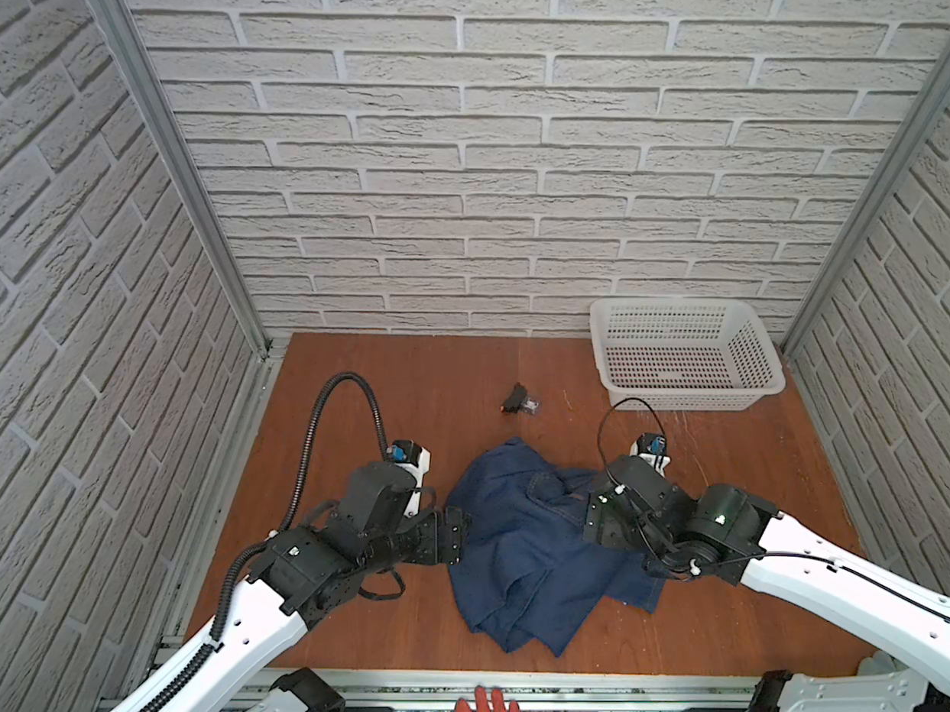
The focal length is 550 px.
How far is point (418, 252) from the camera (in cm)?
110.4
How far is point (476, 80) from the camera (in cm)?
85.8
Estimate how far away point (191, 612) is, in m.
0.864
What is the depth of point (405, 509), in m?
0.593
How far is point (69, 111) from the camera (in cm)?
70.5
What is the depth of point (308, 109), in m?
0.890
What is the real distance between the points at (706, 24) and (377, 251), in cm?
66.7
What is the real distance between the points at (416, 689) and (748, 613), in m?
0.528
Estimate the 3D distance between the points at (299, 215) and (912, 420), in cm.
113.1
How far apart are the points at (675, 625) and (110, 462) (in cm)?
86.8
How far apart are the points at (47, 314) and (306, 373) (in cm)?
54.0
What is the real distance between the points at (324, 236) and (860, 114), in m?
0.958
